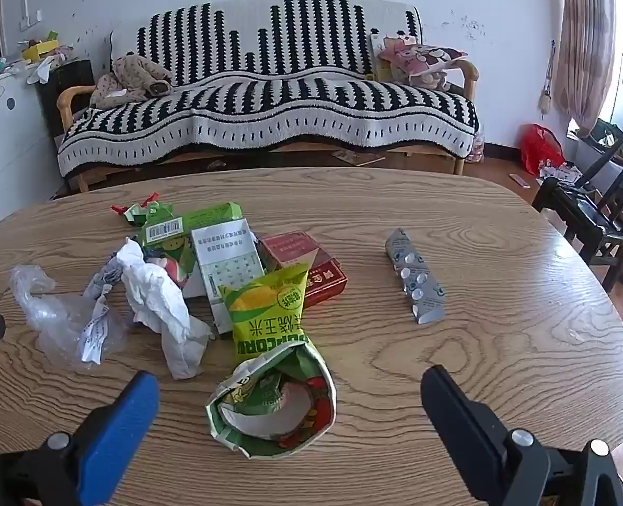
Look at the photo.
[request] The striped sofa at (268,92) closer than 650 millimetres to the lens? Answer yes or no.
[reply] no
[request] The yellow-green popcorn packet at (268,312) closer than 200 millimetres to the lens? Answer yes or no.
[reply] no
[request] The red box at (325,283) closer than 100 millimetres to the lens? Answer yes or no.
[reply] no
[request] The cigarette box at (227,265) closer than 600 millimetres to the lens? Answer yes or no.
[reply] yes
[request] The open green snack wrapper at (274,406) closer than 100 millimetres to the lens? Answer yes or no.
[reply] no
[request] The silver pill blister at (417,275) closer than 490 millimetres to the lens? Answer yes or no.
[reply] yes
